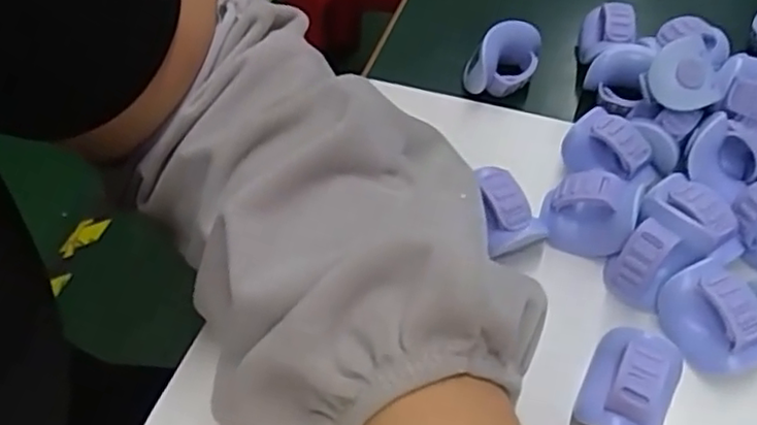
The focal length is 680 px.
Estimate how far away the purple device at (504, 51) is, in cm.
34.2
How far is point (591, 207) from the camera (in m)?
0.272
